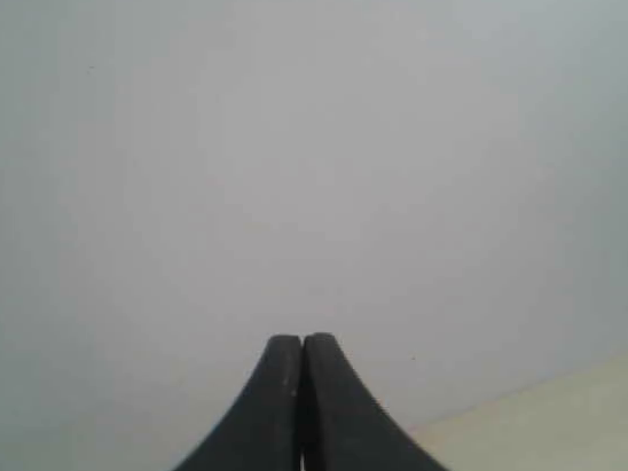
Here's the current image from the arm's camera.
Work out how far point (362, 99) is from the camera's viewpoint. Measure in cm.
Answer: 58.0 cm or so.
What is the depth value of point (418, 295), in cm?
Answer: About 64.3 cm from the camera.
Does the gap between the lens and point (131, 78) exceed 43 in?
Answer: nope
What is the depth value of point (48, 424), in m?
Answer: About 0.643 m.
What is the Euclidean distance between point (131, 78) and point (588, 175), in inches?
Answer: 19.4 in
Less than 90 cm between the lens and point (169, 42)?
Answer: yep
